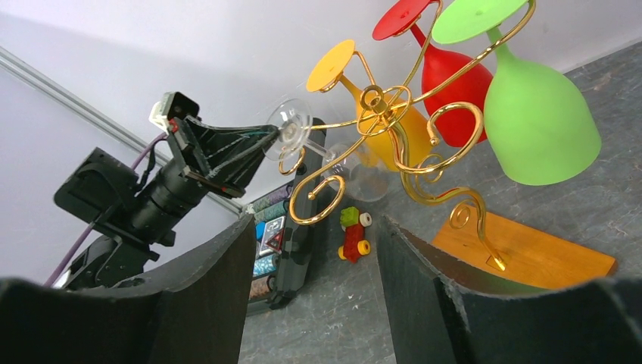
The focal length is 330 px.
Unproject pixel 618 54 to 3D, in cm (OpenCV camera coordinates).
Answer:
(47.8, -20.5, 52.0)

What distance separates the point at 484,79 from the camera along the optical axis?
35.9 centimetres

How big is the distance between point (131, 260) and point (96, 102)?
2.354 feet

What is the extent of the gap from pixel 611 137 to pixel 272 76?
59.9 cm

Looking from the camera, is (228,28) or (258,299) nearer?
(228,28)

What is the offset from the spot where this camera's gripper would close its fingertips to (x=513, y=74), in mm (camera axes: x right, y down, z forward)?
(156, -103, 108)

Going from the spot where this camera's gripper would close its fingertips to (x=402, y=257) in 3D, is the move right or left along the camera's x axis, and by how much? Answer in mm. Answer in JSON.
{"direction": "right", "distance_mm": 28}

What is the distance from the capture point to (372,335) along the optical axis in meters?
0.531

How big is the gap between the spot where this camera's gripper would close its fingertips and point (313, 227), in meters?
0.403

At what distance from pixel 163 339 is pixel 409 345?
0.223ft

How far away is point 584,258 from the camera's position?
0.382 m

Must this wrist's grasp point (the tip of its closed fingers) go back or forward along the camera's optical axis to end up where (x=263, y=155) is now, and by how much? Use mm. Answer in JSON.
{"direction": "forward", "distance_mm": 206}

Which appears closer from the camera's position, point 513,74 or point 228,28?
point 513,74

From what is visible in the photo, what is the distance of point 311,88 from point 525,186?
1.200ft

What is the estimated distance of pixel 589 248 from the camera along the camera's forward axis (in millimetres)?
401

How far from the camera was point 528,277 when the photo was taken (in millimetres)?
409

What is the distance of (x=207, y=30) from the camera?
65.6 cm

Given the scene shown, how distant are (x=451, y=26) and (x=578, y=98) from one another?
0.405 feet

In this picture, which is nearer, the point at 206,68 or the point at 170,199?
the point at 170,199

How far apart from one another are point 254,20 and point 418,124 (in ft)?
1.310

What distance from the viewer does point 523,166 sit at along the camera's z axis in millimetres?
293

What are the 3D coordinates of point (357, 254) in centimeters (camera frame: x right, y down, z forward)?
(7.4, 13.7, 62.9)

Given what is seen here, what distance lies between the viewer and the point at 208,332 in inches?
3.31

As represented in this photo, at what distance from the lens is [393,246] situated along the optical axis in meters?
0.115

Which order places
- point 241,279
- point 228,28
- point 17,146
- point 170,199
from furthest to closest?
point 17,146
point 228,28
point 170,199
point 241,279

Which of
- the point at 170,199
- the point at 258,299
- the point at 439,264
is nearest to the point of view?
the point at 439,264

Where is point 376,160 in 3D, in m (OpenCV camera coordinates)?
(0.071, -0.028, 0.408)
